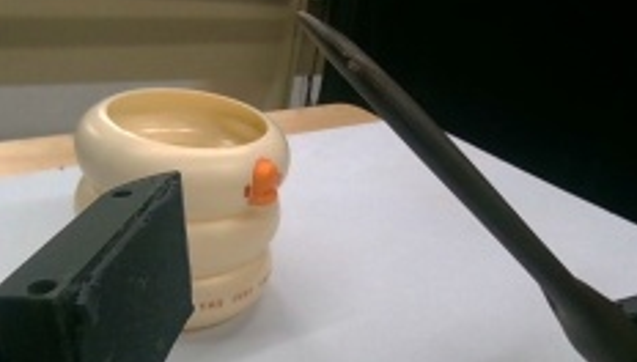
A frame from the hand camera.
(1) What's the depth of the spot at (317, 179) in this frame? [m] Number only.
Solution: 0.498
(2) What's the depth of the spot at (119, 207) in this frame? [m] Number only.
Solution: 0.085
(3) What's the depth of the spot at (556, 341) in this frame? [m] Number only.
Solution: 0.349
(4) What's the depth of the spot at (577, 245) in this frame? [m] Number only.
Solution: 0.468
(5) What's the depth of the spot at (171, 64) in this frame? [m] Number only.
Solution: 1.763
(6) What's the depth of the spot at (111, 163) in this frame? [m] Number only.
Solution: 0.268
